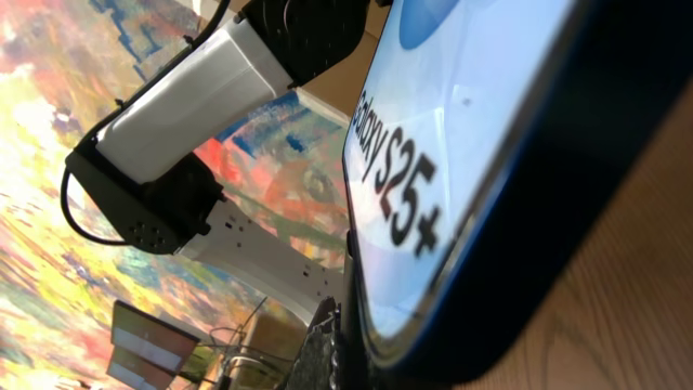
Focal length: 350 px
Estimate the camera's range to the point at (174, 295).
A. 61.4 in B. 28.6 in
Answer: A. 61.4 in
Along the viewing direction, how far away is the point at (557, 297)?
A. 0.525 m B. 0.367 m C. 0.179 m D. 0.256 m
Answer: B. 0.367 m
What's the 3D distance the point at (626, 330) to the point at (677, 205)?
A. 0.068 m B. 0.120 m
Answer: B. 0.120 m
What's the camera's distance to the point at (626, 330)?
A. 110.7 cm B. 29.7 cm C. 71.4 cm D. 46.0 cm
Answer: B. 29.7 cm
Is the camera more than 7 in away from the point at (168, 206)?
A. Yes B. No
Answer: A. Yes
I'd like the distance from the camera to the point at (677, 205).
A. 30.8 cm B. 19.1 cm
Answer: A. 30.8 cm
